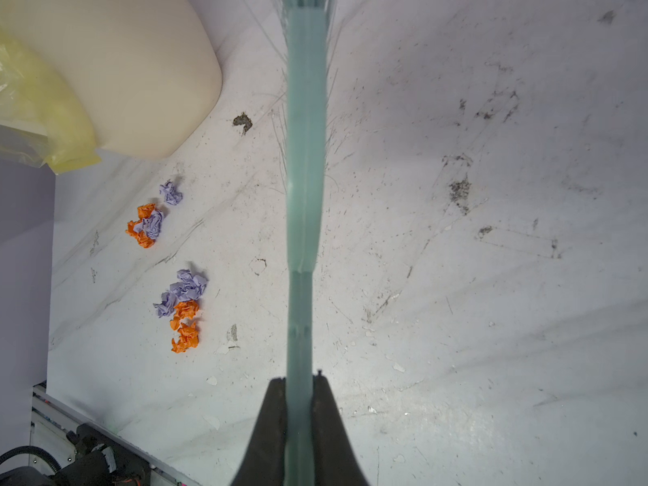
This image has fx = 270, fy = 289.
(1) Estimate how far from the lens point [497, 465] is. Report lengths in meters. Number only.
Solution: 0.227
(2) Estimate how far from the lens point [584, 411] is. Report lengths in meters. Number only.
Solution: 0.209
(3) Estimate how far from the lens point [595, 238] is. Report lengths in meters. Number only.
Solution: 0.209
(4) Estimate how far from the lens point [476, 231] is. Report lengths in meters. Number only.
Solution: 0.235
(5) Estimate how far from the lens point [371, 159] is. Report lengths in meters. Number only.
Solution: 0.269
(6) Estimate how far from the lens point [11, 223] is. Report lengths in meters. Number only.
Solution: 0.496
